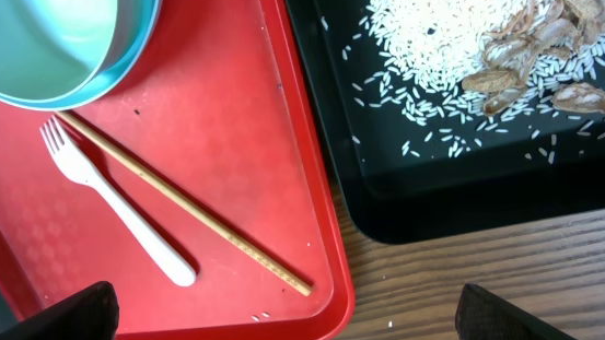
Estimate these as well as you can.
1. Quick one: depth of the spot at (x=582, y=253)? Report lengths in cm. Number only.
22.7
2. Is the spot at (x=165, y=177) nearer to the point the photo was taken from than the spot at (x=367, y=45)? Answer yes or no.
No
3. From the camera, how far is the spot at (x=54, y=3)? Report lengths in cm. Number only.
20.9
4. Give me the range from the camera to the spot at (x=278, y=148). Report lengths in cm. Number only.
22.7
